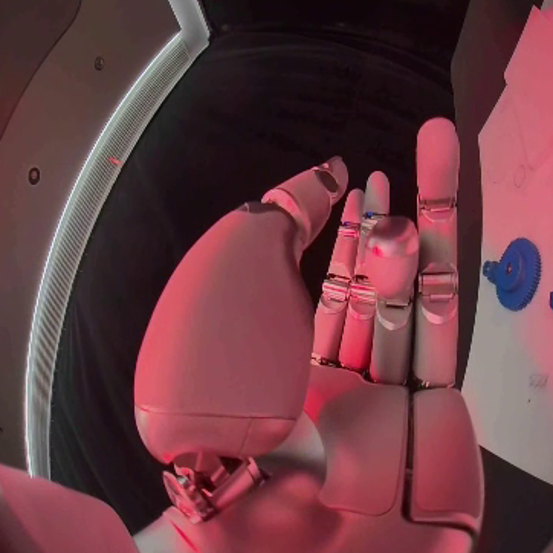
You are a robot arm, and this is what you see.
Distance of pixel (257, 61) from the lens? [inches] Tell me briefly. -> The range from the camera to pixel (257, 61) is 35.8 inches.
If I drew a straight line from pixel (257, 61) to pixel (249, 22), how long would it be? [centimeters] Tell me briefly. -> The 3D distance between pixel (257, 61) and pixel (249, 22) comes to 42.5 centimeters.
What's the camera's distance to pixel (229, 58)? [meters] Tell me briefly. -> The camera sees pixel (229, 58) at a depth of 1.018 meters.
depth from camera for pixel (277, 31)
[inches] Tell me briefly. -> The depth of pixel (277, 31) is 36.8 inches.
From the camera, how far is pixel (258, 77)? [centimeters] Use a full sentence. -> Relative to the camera, pixel (258, 77) sits at a depth of 86.9 centimeters.
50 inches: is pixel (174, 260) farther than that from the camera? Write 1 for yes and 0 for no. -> 0
